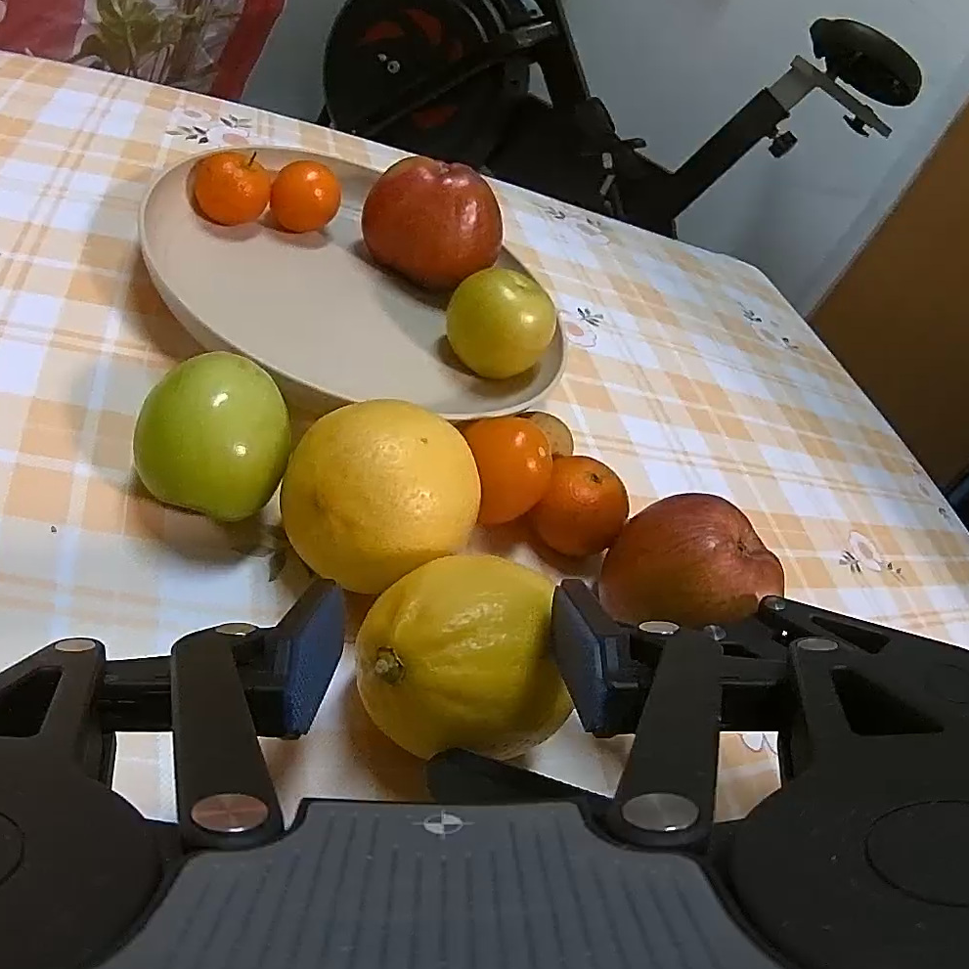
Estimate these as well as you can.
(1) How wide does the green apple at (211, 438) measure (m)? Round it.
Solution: About 0.04 m, judging by the image.
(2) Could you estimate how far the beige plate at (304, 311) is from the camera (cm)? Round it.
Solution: It's about 30 cm away.
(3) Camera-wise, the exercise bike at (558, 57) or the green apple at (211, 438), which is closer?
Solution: Pretty sure it's the green apple.
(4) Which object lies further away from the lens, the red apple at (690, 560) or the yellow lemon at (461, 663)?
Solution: Looks like the red apple.
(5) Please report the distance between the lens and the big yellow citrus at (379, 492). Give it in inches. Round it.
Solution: Roughly 7 in from the viewpoint.
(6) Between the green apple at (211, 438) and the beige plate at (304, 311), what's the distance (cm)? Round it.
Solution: Close to 13 cm.
